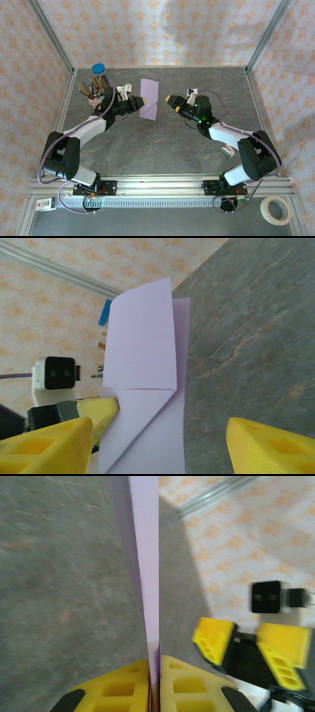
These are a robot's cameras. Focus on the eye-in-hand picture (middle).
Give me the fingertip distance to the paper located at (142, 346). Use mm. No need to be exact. 105 millimeters.
